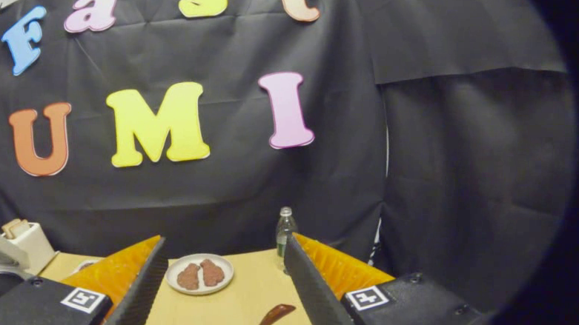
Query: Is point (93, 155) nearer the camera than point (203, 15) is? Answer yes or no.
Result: yes
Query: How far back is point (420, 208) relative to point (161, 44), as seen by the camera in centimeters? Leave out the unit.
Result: 15.8
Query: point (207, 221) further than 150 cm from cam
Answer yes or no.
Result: no
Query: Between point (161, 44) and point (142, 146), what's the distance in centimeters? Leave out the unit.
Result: 45.1
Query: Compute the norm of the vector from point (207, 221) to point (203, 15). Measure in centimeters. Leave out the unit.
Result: 92.2
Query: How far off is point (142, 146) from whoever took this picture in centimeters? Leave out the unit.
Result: 71.8
